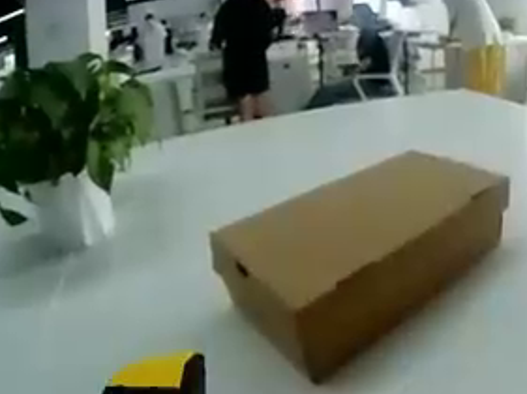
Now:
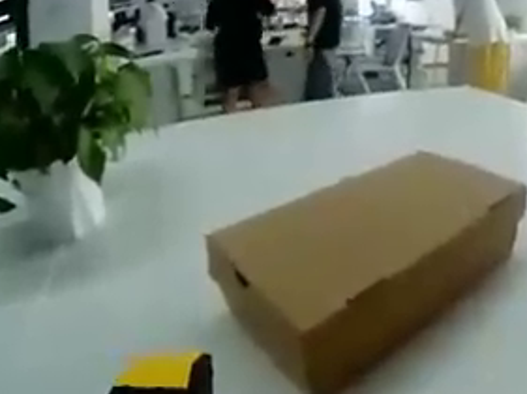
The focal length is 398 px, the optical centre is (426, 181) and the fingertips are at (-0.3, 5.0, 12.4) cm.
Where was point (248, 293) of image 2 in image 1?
[248, 282]
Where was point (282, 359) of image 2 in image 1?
[282, 345]
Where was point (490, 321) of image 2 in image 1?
[479, 306]
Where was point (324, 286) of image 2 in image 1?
[317, 271]
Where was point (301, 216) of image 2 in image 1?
[296, 211]
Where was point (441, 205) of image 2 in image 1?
[426, 196]
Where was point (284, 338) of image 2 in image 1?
[282, 322]
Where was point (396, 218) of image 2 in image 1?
[384, 210]
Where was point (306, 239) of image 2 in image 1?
[301, 231]
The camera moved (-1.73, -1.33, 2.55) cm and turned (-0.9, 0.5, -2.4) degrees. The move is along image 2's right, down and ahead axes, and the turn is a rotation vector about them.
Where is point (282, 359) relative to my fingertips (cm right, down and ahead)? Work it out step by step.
Match in image 1: (282, 345)
Lens distortion: too large to triangulate
Depth: about 27.8 cm
Right of the camera: about -11.5 cm
Down from the camera: about 14.2 cm
From the fingertips = (right, down, depth) - fingertips = (-11.5, 14.2, 27.8) - (-0.3, 5.0, 12.4) = (-11.2, 9.2, 15.4) cm
Is that point where the fingertips would close? no
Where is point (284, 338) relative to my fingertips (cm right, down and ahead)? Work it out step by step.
Match in image 1: (282, 322)
Lens distortion: too large to triangulate
Depth: about 25.1 cm
Right of the camera: about -10.0 cm
Down from the camera: about 11.1 cm
From the fingertips = (right, down, depth) - fingertips = (-10.0, 11.1, 25.1) - (-0.3, 5.0, 12.4) = (-9.7, 6.1, 12.7) cm
Is that point where the fingertips would close? no
